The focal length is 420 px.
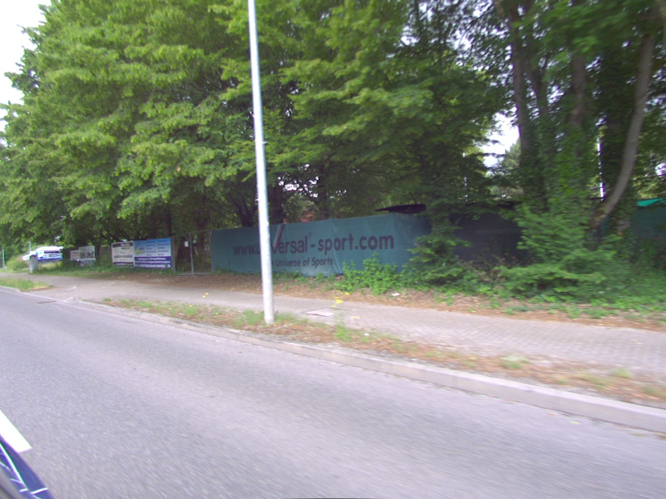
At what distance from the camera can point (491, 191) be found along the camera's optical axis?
10.6 meters

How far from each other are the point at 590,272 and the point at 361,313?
4455 mm

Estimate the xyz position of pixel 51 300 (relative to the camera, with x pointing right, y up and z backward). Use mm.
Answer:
(-10138, -1773, -14999)

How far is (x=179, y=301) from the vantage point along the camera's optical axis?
1196cm

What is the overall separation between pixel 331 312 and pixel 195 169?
5074 millimetres

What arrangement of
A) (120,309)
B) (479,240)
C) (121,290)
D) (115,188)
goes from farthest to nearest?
(121,290), (115,188), (479,240), (120,309)

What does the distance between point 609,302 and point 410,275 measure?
4.39 metres

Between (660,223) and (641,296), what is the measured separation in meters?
7.08

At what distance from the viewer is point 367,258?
40.6ft

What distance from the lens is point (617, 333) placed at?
5.99 metres

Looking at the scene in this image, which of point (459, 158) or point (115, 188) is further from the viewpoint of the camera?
point (115, 188)

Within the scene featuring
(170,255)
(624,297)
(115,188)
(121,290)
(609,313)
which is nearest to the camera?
(609,313)

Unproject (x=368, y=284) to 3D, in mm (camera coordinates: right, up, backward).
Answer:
(982, -930, -11383)

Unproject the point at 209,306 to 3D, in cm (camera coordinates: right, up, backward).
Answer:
(-316, -142, -1064)

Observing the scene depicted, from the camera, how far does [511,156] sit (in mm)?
9917

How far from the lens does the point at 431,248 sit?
1051cm

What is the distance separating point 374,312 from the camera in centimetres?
855

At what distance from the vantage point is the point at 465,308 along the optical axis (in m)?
8.40

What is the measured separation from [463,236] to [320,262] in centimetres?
457

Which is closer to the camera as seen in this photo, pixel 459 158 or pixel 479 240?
pixel 459 158

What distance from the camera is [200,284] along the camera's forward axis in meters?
16.0

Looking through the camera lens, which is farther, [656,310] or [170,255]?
[170,255]

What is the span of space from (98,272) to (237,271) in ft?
53.7
